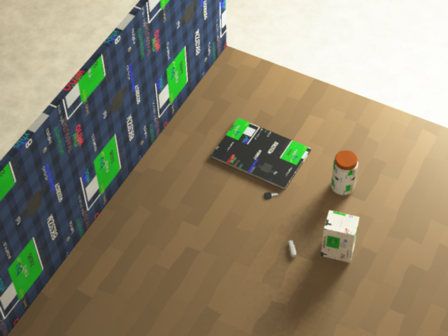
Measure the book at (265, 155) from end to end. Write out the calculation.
True size ≈ 23.9 cm
Edge pixels: (224, 137), (297, 169)
Apparent size = √((297 − 224)² + (169 − 137)²) = 80 px
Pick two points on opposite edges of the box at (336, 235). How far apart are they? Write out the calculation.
True size ≈ 8.2 cm
Edge pixels: (323, 232), (355, 240)
Apparent size = √((355 − 323)² + (240 − 232)²) = 33 px
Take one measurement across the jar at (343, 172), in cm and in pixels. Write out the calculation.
True size ≈ 6.2 cm
Edge pixels: (333, 171), (356, 174)
Apparent size = √((356 − 333)² + (174 − 171)²) = 23 px
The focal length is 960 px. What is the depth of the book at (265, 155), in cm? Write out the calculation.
Distance = focal length × true size ÷ apparent size = 960 × 23.9 ÷ 80 = 286.8 cm
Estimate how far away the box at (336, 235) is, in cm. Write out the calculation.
Distance = focal length × true size ÷ apparent size = 960 × 8.2 ÷ 33 = 238.5 cm
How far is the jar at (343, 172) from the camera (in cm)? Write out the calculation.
Distance = focal length × true size ÷ apparent size = 960 × 6.2 ÷ 23 = 258.8 cm
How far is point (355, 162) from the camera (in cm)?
257.7
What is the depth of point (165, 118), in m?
2.833
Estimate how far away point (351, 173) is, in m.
2.587
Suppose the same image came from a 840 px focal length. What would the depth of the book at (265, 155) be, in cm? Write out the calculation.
Distance = focal length × true size ÷ apparent size = 840 × 23.9 ÷ 80 = 250.9 cm
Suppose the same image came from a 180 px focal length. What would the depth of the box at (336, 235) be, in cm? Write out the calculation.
Distance = focal length × true size ÷ apparent size = 180 × 8.2 ÷ 33 = 44.7 cm
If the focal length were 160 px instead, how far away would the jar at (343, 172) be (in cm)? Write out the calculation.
Distance = focal length × true size ÷ apparent size = 160 × 6.2 ÷ 23 = 43.1 cm
